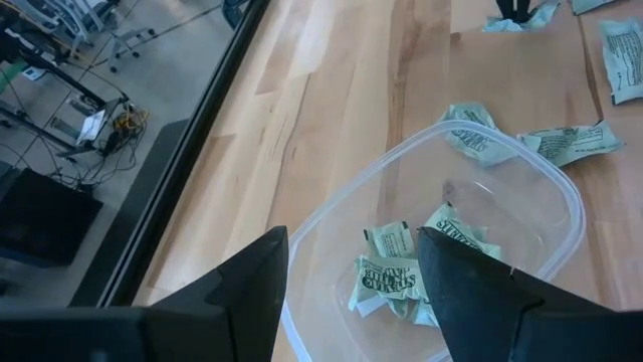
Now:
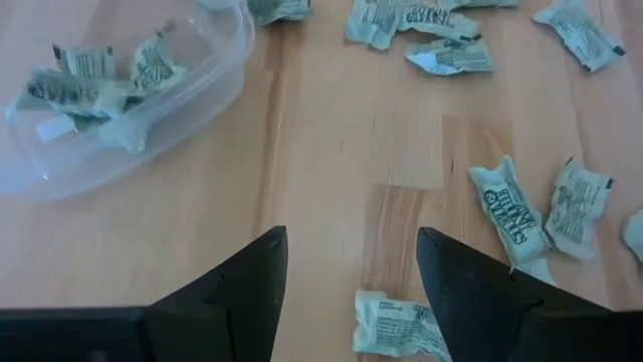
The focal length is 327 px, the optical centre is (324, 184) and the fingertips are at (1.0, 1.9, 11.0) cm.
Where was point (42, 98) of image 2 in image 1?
[372, 287]
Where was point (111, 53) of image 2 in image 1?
[406, 229]
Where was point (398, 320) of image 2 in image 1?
out of view
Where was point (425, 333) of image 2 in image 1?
out of view
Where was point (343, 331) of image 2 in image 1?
out of view
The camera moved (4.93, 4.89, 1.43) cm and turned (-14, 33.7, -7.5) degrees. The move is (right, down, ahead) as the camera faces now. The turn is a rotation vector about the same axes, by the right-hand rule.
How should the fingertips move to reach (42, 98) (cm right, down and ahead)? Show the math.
In image 1: (372, 287)
Lens distortion: small
With the camera's turn undone = (372, 287) rotated by (14, -33.7, 7.5) degrees = (161, 200)
Parallax in x = 161 - 42 = 119 px
Pixels from centre = 161 - 324 = -163 px
Depth = (focal length × move right - pixels from centre × move ahead) / parallax = (327 × 4.93 - (-163) × 1.43) / 119 = (1612.11 - (-233.09)) / 119 = 1845.2 / 119 = 15.5 cm
Right of the camera = (x - centre x) × depth / focal length = (42 - 324) × 15.5 / 327 = -13.4 cm
Down from the camera = (y - centre y) × depth / focal length = (98 - 184) × 15.5 / 327 = -4.1 cm
Offset = (right, down, depth) - fingertips = (-13.4, -4.1, 15.5) - (1.0, 1.9, 11.0) = (-14.4, -6.0, 4.5) cm
Would the fingertips close on that exact spot? no
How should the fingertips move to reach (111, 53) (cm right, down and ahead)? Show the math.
In image 1: (406, 229)
Lens distortion: small
With the camera's turn undone = (406, 229) rotated by (14, -33.7, 7.5) degrees = (206, 144)
Parallax in x = 206 - 111 = 95 px
Pixels from centre = 206 - 324 = -118 px
Depth = (focal length × move right - pixels from centre × move ahead) / parallax = (327 × 4.93 - (-118) × 1.43) / 95 = (1612.11 - (-168.74)) / 95 = 1780.85 / 95 = 18.7 cm
Right of the camera ≈ -12.4 cm
Down from the camera ≈ -7.6 cm
Offset = (right, down, depth) - fingertips = (-12.4, -7.6, 18.7) - (1.0, 1.9, 11.0) = (-13.4, -9.5, 7.7) cm
Would the fingertips close on that exact spot? no
